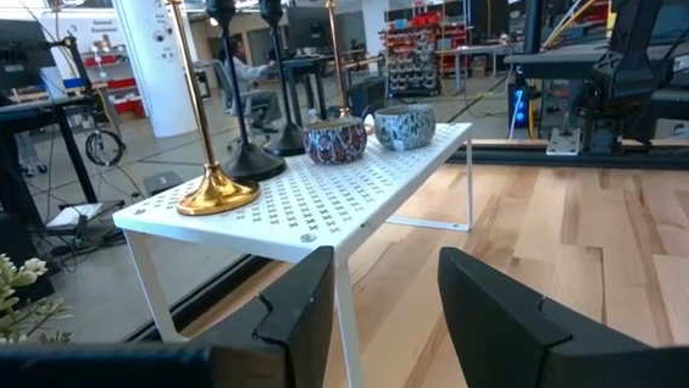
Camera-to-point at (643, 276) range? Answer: 34.3 centimeters.
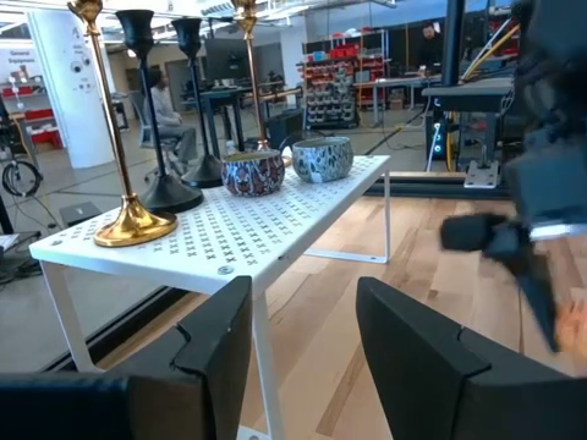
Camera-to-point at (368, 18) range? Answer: 368.5 centimeters.
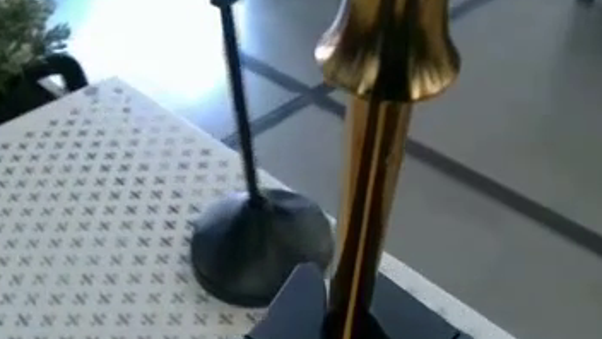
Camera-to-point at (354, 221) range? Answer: 7.6 centimeters.
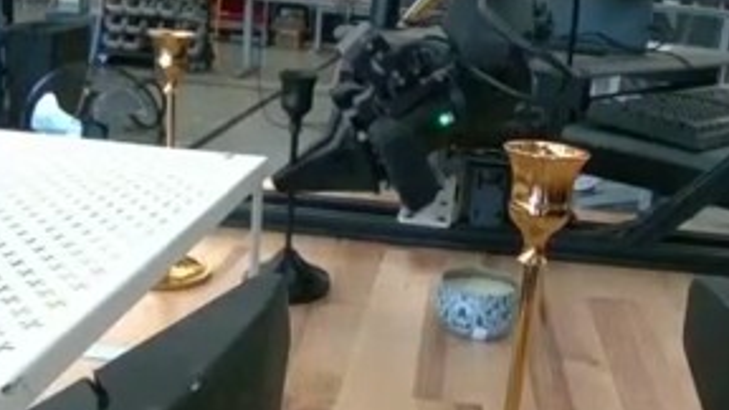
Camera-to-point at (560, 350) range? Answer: 57.9 centimeters.
